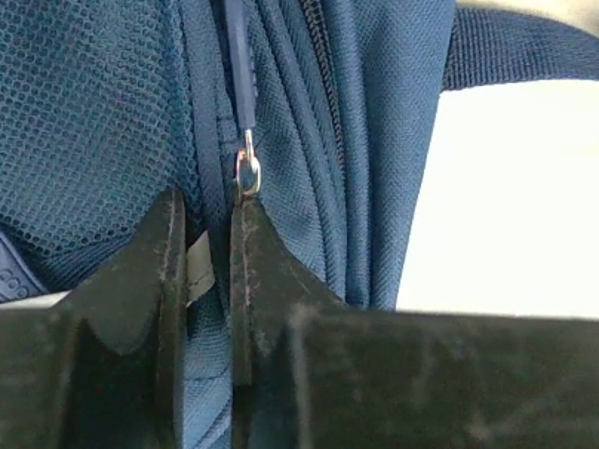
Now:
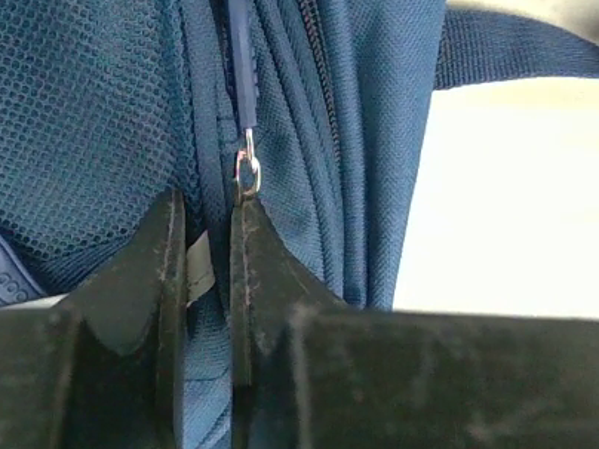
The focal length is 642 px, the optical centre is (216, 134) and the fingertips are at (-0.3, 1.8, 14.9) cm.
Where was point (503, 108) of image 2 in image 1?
[518, 111]
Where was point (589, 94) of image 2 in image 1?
out of view
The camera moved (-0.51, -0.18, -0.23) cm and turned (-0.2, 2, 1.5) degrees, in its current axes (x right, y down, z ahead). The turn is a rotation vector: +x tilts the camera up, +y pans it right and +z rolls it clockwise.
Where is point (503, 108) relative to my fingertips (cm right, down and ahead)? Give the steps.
Match in image 1: (518, 111)
Lens distortion: small
With the camera's turn undone = (518, 111) rotated by (0.2, -2, -1.5) degrees = (490, 102)
Parallax in x = 490 − 503 = -13 px
Pixels from centre = 490 − 216 = 274 px
Depth = (focal length × move right − pixels from centre × move ahead) / parallax = (642 × (-0.51) − 274 × (-0.23)) / (-13) = (-327.42 − (-63.02)) / (-13) = -264.4 / (-13) = 20.3 cm
Right of the camera = (x − centre x) × depth / focal length = (503 − 216) × 20.3 / 642 = 9.1 cm
Down from the camera = (y − centre y) × depth / focal length = (108 − 134) × 20.3 / 642 = -0.8 cm
From the fingertips = (right, down, depth) − fingertips = (9.1, -0.8, 20.3) − (-0.3, 1.8, 14.9) = (9.4, -2.6, 5.4) cm
Is that point where the fingertips would close? no
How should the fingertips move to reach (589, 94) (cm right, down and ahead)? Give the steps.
Match in image 1: out of view, so can't triangulate
Estimated depth ≈ 19.4 cm
Right of the camera = (x − centre x) × depth / focal length = (589 − 216) × 19.4 / 642 = 11.3 cm
Down from the camera = (y − centre y) × depth / focal length = (94 − 134) × 19.4 / 642 = -1.2 cm
From the fingertips = (right, down, depth) − fingertips = (11.3, -1.2, 19.4) − (-0.3, 1.8, 14.9) = (11.6, -3.0, 4.5) cm
Is that point where the fingertips would close? no
